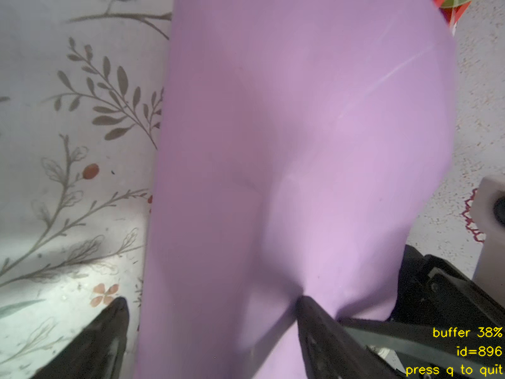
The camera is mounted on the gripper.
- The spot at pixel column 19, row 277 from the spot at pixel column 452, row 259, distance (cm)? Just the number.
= 79.0
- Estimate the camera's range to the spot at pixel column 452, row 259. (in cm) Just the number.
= 61.0
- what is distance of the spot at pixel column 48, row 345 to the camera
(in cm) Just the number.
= 9.1
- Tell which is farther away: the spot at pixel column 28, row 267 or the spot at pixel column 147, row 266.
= spot at pixel column 147, row 266
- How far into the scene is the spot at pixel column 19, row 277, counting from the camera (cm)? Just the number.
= 7.8
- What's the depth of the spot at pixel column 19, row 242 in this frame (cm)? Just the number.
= 7.5
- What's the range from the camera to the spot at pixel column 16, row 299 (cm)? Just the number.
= 7.8
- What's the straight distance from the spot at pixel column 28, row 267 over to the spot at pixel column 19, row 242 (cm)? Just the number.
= 1.2
